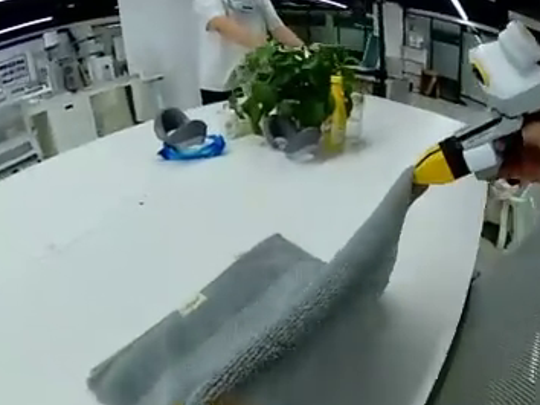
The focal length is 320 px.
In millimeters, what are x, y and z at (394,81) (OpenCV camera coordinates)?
(1346, -1302, 3093)

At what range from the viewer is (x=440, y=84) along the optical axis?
6.599 meters

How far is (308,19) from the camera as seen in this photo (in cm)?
604.3

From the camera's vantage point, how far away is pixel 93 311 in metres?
0.360

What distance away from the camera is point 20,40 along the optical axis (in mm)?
4425

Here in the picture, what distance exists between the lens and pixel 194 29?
2.998 meters

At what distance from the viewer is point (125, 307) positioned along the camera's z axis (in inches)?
14.56

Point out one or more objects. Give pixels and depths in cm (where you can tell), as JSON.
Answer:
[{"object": "grey towel", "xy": [234, 318]}, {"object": "white table", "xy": [20, 303], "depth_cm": 35.6}]

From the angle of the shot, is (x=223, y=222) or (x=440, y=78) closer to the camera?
(x=223, y=222)

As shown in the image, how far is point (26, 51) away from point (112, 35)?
5.858 ft

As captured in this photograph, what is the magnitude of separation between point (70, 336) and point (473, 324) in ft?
1.762

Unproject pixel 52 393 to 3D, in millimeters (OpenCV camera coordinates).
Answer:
(-230, 201, 245)

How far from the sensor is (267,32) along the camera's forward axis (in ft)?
5.950

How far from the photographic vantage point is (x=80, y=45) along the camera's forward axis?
5289 millimetres

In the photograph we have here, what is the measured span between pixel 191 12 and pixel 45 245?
3224 millimetres

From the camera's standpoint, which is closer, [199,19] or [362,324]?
[362,324]

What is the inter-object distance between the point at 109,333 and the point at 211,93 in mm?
1676

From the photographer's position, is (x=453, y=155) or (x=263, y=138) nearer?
(x=453, y=155)
